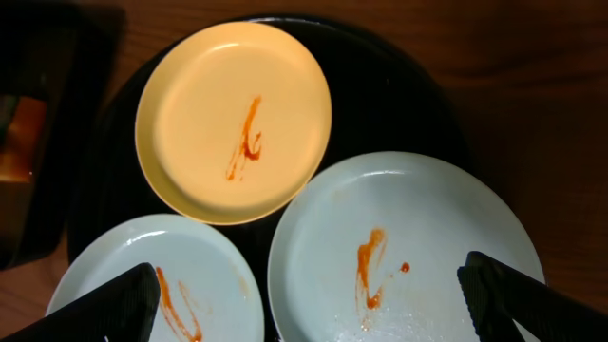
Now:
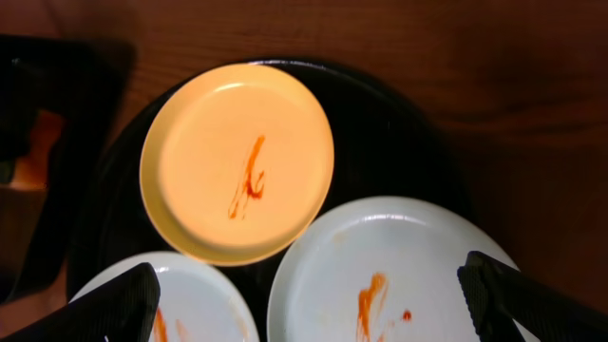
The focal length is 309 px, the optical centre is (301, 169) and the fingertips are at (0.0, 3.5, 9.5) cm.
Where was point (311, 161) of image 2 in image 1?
[308, 120]
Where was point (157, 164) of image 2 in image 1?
[152, 129]
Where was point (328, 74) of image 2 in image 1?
[325, 30]
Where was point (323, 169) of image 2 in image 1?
[321, 128]
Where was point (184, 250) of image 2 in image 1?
[184, 212]
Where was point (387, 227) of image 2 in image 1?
[385, 183]
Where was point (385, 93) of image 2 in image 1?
[383, 48]
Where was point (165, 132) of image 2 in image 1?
[160, 95]
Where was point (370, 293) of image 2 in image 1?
[369, 247]
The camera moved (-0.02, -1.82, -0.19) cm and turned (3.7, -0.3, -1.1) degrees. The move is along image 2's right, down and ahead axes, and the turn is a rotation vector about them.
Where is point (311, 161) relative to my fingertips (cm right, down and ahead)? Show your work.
Same point in image 1: (308, 120)
Lens distortion: small
Corrected for the turn = (308, 120) rotated by (-3.7, 0.3, 1.1) degrees = (310, 140)
Disparity in y = 140 - 161 = -21 px
Pixels from centre = 140 - 169 = -29 px
Depth = (focal length × move down - pixels from centre × move ahead) / disparity = (309 × (-1.82) - (-29) × (-0.19)) / (-21) = (-562.38 - 5.51) / (-21) = -567.89 / (-21) = 27.0 cm
Right of the camera = (x - centre x) × depth / focal length = (311 - 301) × 27.0 / 309 = 0.9 cm
Down from the camera = (y - centre y) × depth / focal length = (161 - 169) × 27.0 / 309 = -0.7 cm
Offset = (right, down, depth) - fingertips = (0.9, -0.7, 27.0) - (0.0, 3.5, 9.5) = (0.9, -4.2, 17.5) cm
Is that point where the fingertips would close? no
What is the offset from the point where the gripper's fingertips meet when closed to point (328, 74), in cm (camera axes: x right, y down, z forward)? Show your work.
Same point in image 1: (325, 30)
Lens distortion: small
Corrected for the turn = (325, 30) rotated by (-3.7, 0.3, 1.1) degrees = (328, 54)
Disparity in y = 54 - 74 = -20 px
Pixels from centre = 54 - 169 = -115 px
Depth = (focal length × move down - pixels from centre × move ahead) / disparity = (309 × (-1.82) - (-115) × (-0.19)) / (-20) = (-562.38 - 21.85) / (-20) = -584.23 / (-20) = 29.2 cm
Right of the camera = (x - centre x) × depth / focal length = (328 - 301) × 29.2 / 309 = 2.6 cm
Down from the camera = (y - centre y) × depth / focal length = (74 - 169) × 29.2 / 309 = -9.0 cm
Offset = (right, down, depth) - fingertips = (2.6, -9.0, 29.2) - (0.0, 3.5, 9.5) = (2.6, -12.5, 19.7) cm
Is that point where the fingertips would close? no
